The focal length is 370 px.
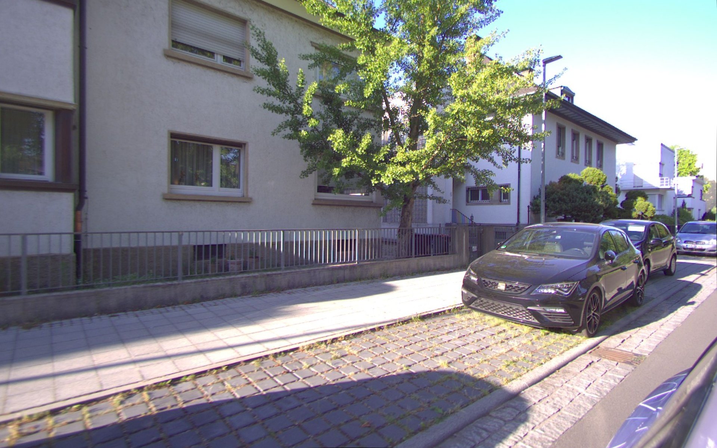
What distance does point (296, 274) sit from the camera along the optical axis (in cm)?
712

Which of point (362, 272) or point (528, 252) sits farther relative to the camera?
point (362, 272)

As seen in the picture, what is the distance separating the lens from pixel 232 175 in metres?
9.88

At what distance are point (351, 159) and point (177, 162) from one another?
167 inches

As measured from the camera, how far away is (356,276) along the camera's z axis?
8084 mm

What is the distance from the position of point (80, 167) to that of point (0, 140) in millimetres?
1215

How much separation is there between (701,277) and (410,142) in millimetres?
8352

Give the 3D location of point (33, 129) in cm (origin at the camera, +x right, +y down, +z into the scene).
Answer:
(-595, -161, 690)

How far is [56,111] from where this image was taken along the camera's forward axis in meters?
6.53

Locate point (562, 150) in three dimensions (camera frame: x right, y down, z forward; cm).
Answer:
(1294, -415, 2295)

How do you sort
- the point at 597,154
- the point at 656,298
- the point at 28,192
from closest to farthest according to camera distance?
the point at 28,192
the point at 656,298
the point at 597,154

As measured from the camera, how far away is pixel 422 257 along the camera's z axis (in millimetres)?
9504

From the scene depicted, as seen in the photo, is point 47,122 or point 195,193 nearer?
point 47,122

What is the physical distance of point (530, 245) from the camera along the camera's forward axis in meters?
6.14

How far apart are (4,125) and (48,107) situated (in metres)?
0.98

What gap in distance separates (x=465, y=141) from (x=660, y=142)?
41.9 metres

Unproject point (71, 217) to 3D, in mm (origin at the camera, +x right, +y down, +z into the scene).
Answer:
(-5486, -38, 7209)

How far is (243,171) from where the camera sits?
9.65m

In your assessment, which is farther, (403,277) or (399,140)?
(399,140)

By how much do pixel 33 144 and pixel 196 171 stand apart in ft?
9.90

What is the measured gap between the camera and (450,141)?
414 inches

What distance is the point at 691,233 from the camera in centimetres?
1637

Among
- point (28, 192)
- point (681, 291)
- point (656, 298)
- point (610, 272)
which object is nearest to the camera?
point (610, 272)
